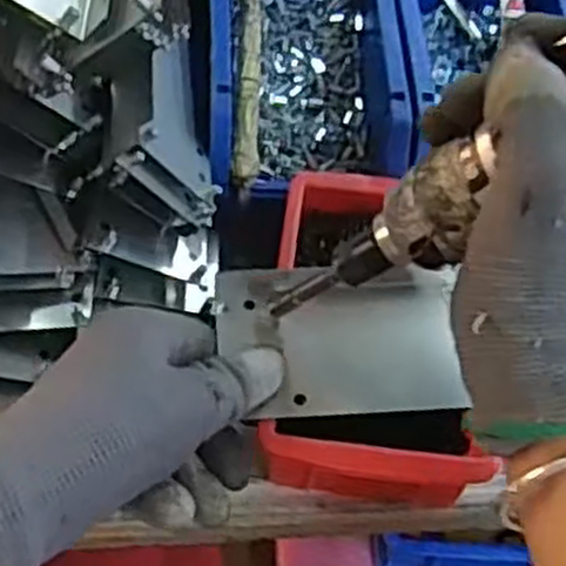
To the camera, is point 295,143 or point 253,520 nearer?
point 253,520

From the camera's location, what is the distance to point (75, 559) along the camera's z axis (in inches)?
28.96

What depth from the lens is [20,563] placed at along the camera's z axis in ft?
0.938

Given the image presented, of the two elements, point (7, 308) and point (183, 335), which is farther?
point (7, 308)

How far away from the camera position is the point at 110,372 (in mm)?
336

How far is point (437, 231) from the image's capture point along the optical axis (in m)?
0.323

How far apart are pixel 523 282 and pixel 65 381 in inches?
6.42

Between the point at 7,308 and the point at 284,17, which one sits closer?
the point at 7,308

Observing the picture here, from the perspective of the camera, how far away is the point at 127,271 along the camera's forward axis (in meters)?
0.442

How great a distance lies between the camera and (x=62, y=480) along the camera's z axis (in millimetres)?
291

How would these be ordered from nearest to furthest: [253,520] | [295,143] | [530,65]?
[530,65] < [253,520] < [295,143]

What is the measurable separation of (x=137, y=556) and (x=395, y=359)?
0.419 metres

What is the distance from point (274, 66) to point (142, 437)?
0.903 ft

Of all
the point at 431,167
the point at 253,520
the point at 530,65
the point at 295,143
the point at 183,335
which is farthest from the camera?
the point at 295,143

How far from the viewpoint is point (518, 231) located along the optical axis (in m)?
0.284

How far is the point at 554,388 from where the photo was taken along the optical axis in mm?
288

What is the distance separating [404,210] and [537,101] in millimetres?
69

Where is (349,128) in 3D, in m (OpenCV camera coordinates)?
(0.036, -0.085, 0.500)

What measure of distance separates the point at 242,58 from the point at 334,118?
0.215 feet

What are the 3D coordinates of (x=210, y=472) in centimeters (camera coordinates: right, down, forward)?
(-2.9, 7.5, 37.0)

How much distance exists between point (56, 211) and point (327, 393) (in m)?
0.149

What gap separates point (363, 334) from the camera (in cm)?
41.7

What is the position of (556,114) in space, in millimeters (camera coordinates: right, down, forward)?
(82, -51, 275)
